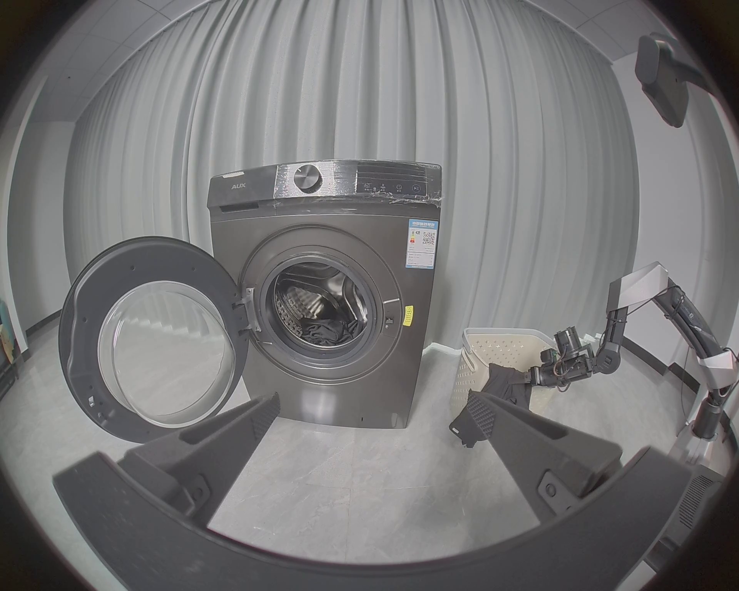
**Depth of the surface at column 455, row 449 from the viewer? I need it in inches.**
22.0in

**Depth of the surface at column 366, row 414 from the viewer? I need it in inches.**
24.3in

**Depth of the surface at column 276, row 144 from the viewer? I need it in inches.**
30.8in

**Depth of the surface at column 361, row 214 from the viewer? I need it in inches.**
16.4in

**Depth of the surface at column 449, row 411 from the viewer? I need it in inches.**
28.9in

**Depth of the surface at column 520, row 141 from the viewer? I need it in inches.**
29.1in

